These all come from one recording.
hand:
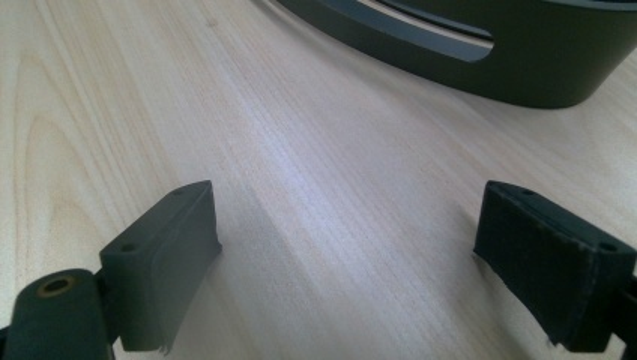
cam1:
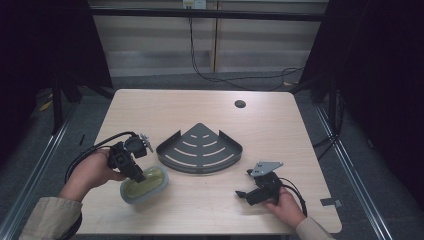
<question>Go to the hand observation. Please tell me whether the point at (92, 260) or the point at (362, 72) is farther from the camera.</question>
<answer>the point at (362, 72)</answer>
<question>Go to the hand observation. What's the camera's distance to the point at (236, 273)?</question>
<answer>0.101 m</answer>
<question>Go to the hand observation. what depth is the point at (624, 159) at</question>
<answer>0.122 m</answer>
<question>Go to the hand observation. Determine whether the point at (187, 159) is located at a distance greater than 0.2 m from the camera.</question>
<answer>nope</answer>
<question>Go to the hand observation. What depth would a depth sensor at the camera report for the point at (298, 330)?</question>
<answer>0.093 m</answer>
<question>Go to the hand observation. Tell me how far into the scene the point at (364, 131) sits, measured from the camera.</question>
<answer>0.126 m</answer>
